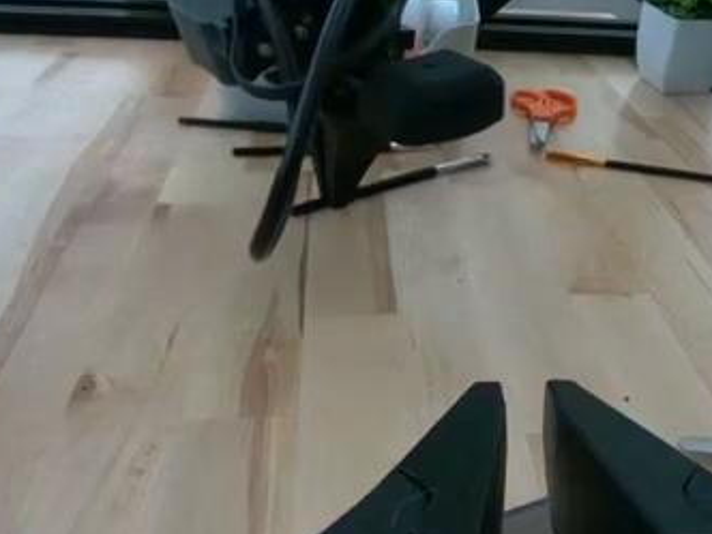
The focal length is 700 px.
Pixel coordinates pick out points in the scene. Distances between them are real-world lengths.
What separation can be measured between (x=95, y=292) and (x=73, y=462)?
0.337 ft

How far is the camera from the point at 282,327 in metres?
0.312

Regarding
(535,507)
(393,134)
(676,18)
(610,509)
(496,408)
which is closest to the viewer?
(610,509)

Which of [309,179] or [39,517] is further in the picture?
[309,179]

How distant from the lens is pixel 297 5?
31.7 centimetres

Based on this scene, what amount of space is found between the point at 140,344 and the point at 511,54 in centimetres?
46.3

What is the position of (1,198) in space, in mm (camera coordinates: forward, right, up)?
(412, -191, 37)

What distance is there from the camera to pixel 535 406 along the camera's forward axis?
266 millimetres

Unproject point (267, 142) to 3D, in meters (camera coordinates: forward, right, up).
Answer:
(0.475, -0.056, 0.082)

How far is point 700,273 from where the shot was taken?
0.338 metres

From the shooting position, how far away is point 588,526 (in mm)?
78

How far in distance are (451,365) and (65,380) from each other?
0.495ft

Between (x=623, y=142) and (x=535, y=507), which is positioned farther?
(x=623, y=142)

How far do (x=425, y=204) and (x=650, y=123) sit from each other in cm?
22.2

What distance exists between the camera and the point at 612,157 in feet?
1.490

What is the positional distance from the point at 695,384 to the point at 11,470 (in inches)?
10.07

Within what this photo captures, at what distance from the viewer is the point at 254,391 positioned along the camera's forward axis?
27.9 centimetres

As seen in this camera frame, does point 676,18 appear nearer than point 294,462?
No

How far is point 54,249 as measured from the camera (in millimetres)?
367

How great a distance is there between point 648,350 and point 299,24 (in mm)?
211

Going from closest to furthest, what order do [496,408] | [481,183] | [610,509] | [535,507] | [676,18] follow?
[610,509], [496,408], [535,507], [481,183], [676,18]

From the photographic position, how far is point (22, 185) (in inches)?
16.69

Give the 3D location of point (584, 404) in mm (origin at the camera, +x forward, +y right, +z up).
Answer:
(92, 31, -19)
